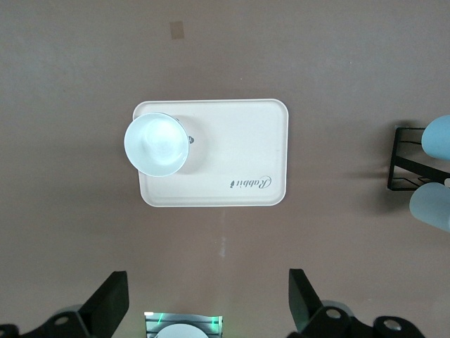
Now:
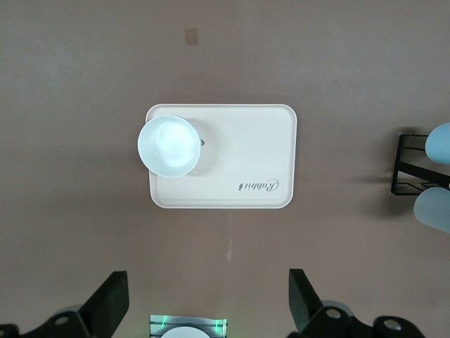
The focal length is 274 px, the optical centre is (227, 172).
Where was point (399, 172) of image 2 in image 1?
[396, 167]
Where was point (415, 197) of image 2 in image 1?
[411, 193]
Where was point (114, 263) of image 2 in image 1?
[109, 260]
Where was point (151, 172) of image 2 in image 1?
[140, 171]
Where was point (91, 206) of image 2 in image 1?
[81, 206]
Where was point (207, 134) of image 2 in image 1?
[196, 131]
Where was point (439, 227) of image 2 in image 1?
[435, 224]
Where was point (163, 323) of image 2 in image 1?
[159, 320]
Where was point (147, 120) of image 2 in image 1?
[134, 118]
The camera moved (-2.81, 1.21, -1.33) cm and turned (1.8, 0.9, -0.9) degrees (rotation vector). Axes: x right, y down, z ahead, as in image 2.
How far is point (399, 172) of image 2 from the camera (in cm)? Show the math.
Same point in image 1: (396, 167)
Lens distortion: small
Corrected for the turn = (396, 167) rotated by (-1.8, -0.9, 0.9) degrees = (390, 178)
Shift in x = 390 − 399 = -9 px, too small to triangulate
Depth by eye ≈ 58.0 cm
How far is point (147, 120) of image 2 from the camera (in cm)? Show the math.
Same point in image 1: (134, 118)
Lens distortion: small
Corrected for the turn = (134, 118) rotated by (-1.8, -0.9, 0.9) degrees = (131, 125)
Shift in x = 131 − 147 = -16 px
Pixels from centre = 131 − 227 = -96 px
Depth = (focal length × move right − pixels from centre × move ahead) ÷ shift = (274 × (-2.81) − (-96) × (-1.33)) ÷ (-16) = (-769.94 − 127.68) ÷ (-16) = -897.62 ÷ (-16) = 56.1 cm
